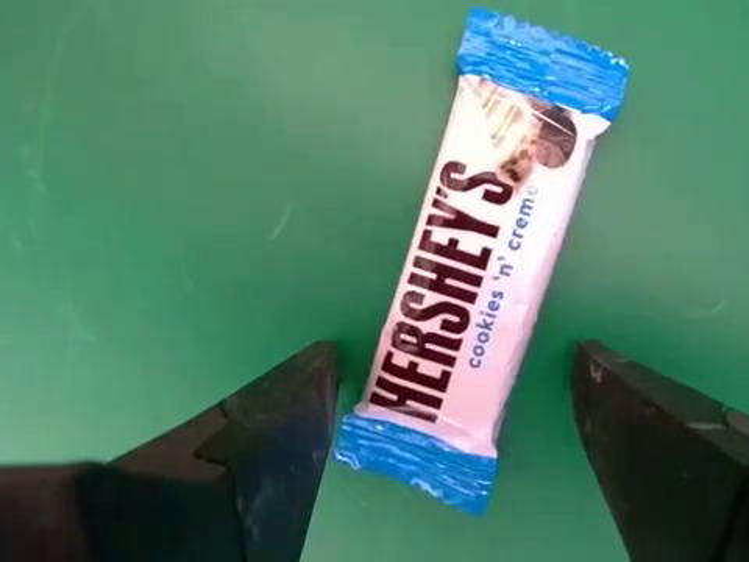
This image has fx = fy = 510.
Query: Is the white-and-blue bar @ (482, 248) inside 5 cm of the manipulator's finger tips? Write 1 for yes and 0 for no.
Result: 1
